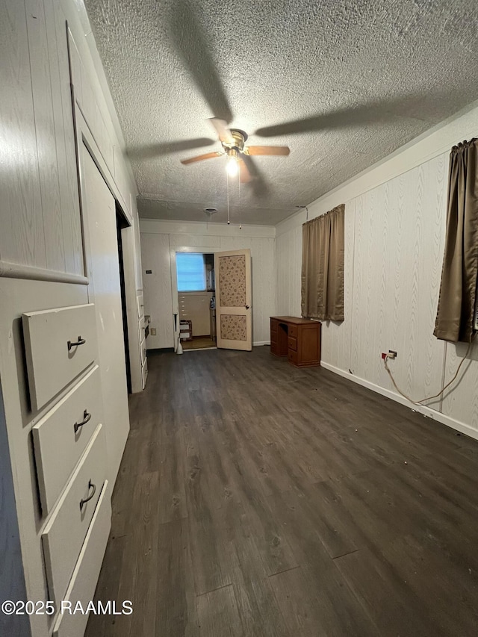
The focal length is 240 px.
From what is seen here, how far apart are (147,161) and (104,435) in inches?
101

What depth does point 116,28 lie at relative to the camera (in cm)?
121

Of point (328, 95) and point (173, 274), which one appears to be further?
point (173, 274)

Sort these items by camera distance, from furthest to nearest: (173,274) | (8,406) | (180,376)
(173,274) → (180,376) → (8,406)

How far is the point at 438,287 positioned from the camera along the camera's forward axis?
2.08m

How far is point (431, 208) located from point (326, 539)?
102 inches

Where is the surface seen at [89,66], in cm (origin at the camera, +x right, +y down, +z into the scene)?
(-79, -132, 125)

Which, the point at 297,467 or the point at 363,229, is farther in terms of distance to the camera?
the point at 363,229

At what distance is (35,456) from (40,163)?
2.61 ft

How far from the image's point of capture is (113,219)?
1707mm

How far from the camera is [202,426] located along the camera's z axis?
211cm

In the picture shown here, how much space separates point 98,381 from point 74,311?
402mm

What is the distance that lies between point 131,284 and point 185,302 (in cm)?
335

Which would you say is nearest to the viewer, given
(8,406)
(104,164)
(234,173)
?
(8,406)

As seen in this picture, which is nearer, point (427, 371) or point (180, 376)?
point (427, 371)

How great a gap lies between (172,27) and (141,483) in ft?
8.37

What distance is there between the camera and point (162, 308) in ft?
15.3

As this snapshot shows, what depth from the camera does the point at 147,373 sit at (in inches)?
138

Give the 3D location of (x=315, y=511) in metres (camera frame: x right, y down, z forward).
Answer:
(0.41, 1.04, 1.28)

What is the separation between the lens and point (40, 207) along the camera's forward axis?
0.68 m

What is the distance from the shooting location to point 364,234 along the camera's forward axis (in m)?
2.83

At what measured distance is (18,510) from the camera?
0.48m

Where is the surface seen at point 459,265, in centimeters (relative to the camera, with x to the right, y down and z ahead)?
(170, -41, 184)
